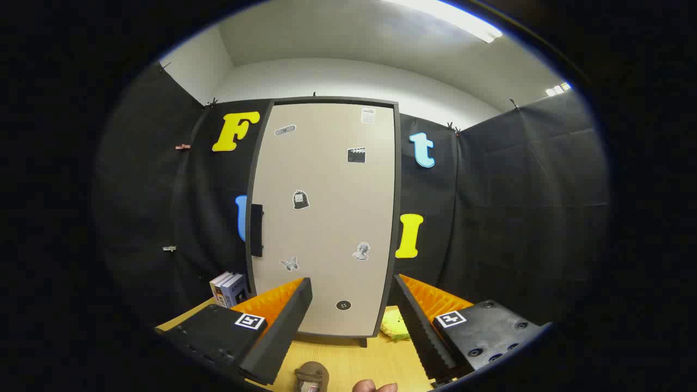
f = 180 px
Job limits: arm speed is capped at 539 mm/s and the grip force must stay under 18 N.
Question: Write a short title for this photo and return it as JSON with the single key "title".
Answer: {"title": "Gripper Facing a Stickered Panel"}

Question: What is the true 3D distance from the dark rectangular pull handle at (256,230) to the spot at (236,204)? Use a full sentence.
Answer: The Euclidean distance from the dark rectangular pull handle at (256,230) to the spot at (236,204) measures 56.7 centimeters.

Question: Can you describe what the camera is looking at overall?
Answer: A pale upright panel in a dark frame stands in front of black fabric, with several small stickers on its face. Colorful letters hang on the fabric to either side, and a few items rest on the wood-toned surface below. Two gripper fingers with orange parts reach in from the bottom.

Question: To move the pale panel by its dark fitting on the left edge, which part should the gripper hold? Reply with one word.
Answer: Handle

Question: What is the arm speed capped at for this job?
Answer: The arm speed is capped at 539 mm/s.

Question: What's the camera depth reading for the dark rectangular pull handle at (256,230)? Use a full sentence.
Answer: The dark rectangular pull handle at (256,230) is at a depth of 40.4 centimeters.

Question: Tell me the distance between the camera and the spot at (316,74). Use a full sentence.
Answer: The distance between the camera and the spot at (316,74) comes out to 97.4 centimeters.

